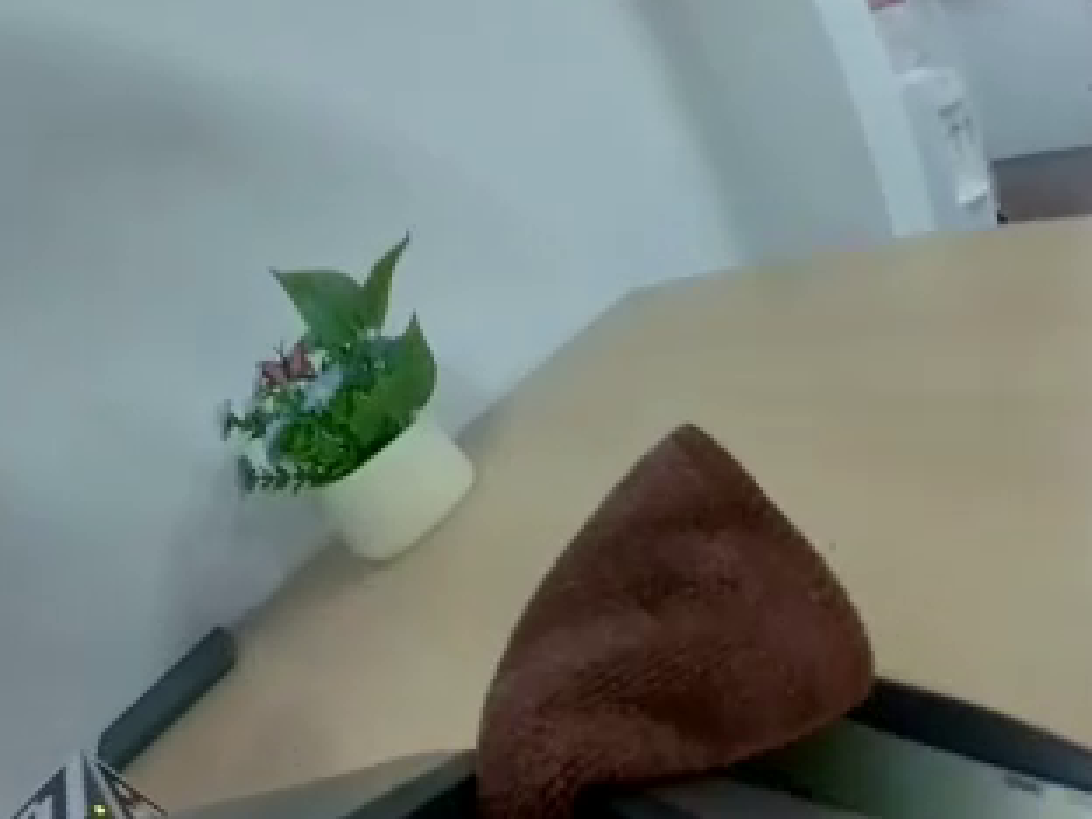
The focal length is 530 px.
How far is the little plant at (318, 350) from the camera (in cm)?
40.4
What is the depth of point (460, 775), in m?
0.089
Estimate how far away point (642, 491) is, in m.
0.104
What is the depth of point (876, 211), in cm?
86.1
